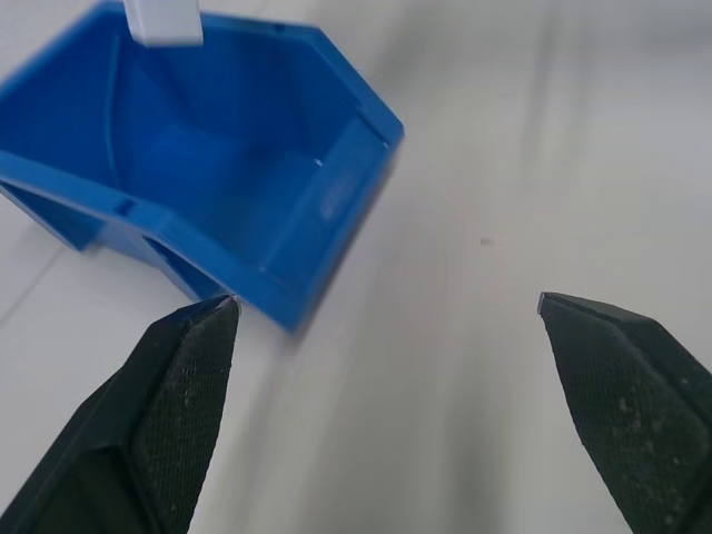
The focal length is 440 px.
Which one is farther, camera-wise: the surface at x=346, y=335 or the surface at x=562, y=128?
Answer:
the surface at x=562, y=128
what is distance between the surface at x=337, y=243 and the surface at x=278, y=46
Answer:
~102 millimeters
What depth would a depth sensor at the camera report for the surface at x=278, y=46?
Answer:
~215 millimeters
